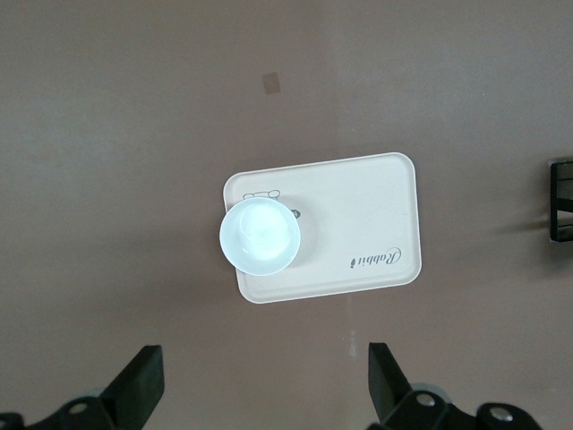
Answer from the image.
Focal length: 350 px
Estimate the camera's range to the surface at (108, 172). Measure in centimetres. No need to be exact. Number only. Answer: 55
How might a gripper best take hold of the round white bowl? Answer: Gently, by its rim.
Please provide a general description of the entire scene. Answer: A round white bowl rests toward the left end of a pale rectangular tray with rounded corners and printed markings, on a plain brownish-grey surface. Two black gripper fingers are visible at the bottom of the view. Part of a black object appears at the right edge.
Is the separation between the white bowl @ (260, 236) and the camera under 100 cm? Answer: yes
what is distance between the surface at (495, 73) and the spot @ (560, 199)
Measure in centimetres. No need to be exact. Number only. Answer: 22
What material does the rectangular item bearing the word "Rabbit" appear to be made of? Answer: Most likely plastic.
